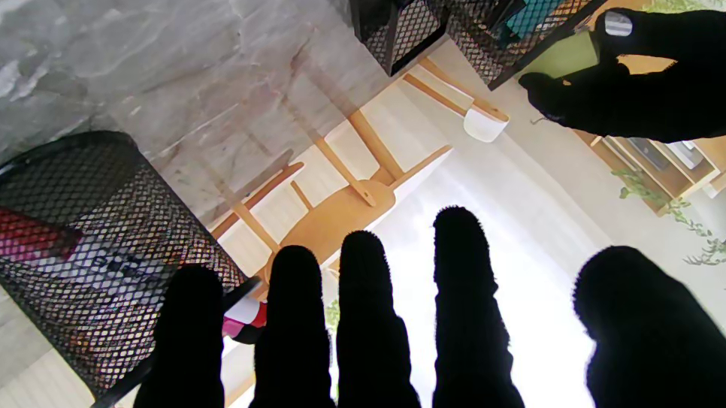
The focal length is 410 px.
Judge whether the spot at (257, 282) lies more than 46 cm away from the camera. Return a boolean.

False

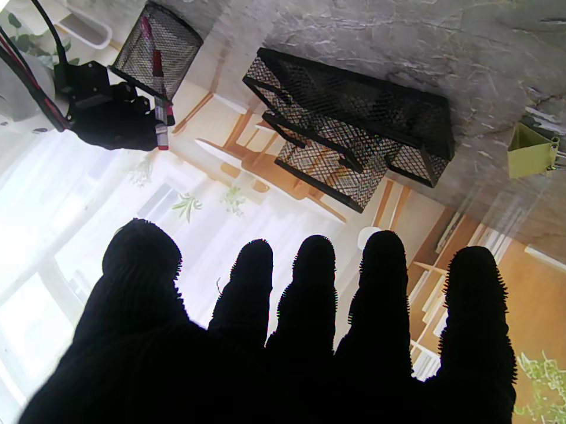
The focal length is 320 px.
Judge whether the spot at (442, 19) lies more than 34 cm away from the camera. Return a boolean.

False

